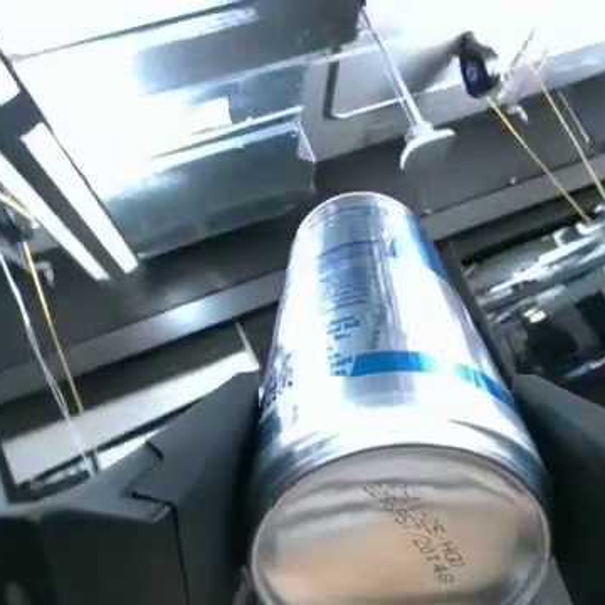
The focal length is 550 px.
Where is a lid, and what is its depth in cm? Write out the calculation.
Location: (409, 526)
Opposite edges: (261, 525), (547, 525)
Span in pixels = 547 - 261 = 286 px
Actual span: about 4.0 cm
Depth = focal length * actual span / span in pixels = 550 * 4.0 / 286 = 7.7 cm
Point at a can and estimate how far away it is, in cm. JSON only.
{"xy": [397, 484], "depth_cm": 7.4}
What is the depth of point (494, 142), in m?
4.04
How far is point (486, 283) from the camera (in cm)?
371.8
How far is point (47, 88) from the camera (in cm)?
210.3
